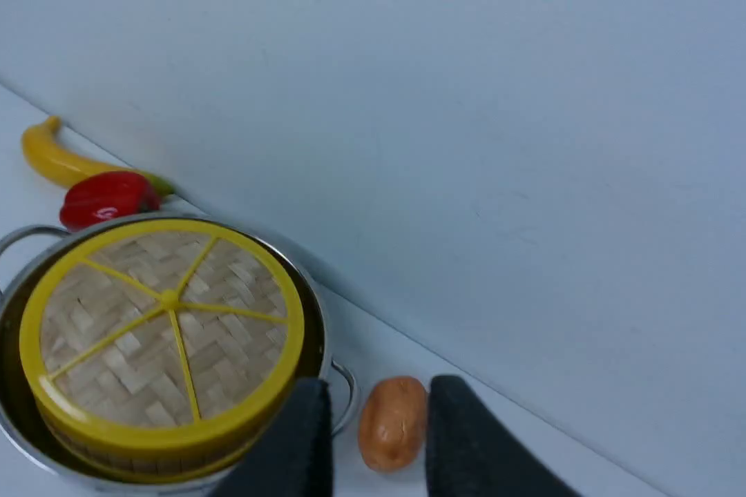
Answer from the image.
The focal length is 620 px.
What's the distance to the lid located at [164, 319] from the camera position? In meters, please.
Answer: 0.503 m.
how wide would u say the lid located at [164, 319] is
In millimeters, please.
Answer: 217 mm.
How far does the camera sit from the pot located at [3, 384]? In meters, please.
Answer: 0.473 m.
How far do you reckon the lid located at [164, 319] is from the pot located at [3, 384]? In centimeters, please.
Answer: 12.3 cm.
